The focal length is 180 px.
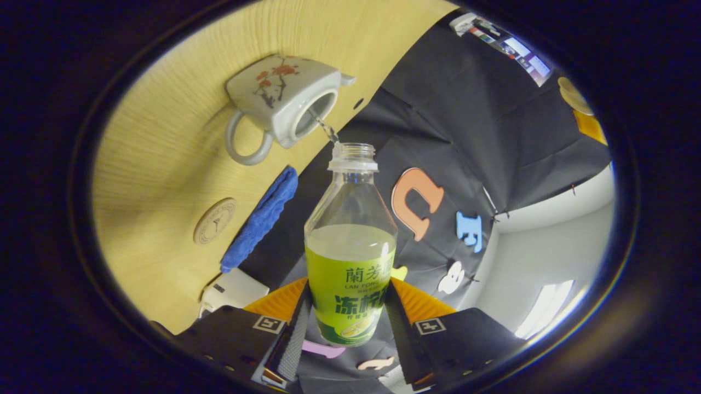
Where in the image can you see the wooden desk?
(164, 164)

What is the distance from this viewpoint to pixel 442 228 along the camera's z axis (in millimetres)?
919

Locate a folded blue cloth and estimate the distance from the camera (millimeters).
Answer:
[260,218], 334 millimeters

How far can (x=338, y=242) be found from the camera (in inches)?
3.74

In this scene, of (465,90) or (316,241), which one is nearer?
(316,241)

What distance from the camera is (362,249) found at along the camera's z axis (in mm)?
93

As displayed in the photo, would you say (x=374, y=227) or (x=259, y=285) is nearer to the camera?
(x=374, y=227)

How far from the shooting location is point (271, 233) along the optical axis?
0.56 metres

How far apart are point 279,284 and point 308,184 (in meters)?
0.44

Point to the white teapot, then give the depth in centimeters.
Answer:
[285,101], 5.7 centimeters

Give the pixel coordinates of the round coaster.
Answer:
(214, 220)

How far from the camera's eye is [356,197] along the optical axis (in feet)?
0.35

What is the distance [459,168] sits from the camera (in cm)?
104.7

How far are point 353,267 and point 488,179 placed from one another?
139.5cm

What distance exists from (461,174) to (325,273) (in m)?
1.26

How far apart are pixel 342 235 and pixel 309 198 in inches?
21.97

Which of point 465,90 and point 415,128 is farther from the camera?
point 415,128

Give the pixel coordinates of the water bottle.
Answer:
(350,257)

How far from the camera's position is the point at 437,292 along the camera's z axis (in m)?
0.86

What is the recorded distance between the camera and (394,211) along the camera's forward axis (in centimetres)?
77.9

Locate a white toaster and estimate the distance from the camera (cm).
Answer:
(233, 289), 36.0 cm

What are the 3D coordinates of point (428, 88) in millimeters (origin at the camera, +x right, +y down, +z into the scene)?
(321, -543, 545)

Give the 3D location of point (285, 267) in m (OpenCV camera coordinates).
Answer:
(-0.245, 0.272, 0.560)
